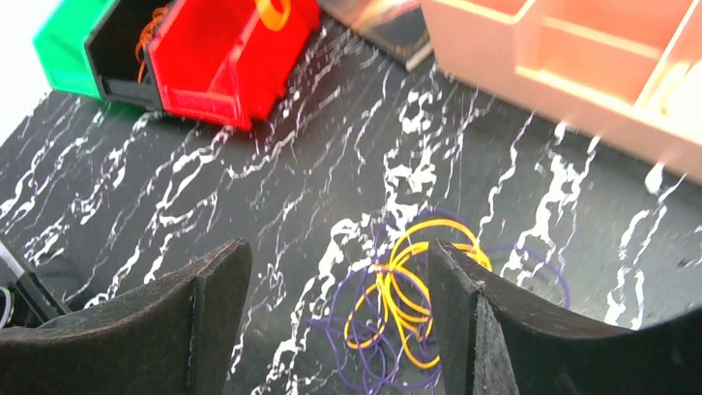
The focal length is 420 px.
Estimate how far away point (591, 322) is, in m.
0.07
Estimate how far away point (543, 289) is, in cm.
27.4
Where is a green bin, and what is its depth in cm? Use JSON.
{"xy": [59, 40], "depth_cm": 54.7}
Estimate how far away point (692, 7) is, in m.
0.22
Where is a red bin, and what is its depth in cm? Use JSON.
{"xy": [252, 51], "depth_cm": 38.1}
